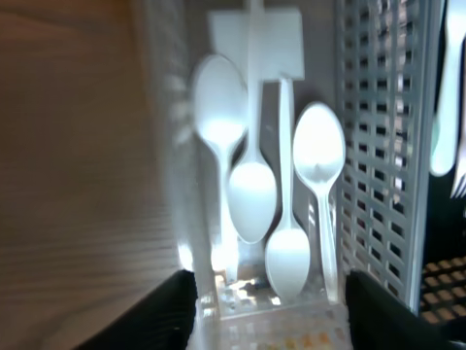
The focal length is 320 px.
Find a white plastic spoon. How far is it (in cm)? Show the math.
Pixel: (287, 249)
Edge pixels: (287, 79), (287, 299)
Span in pixels = 299 - 79 = 220 px
Physical span: about 17.7 cm
Depth = focal length * physical span / span in pixels = 320 * 17.7 / 220 = 25.7 cm
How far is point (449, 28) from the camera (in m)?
0.22
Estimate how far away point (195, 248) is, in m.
0.24
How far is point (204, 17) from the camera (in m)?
0.20
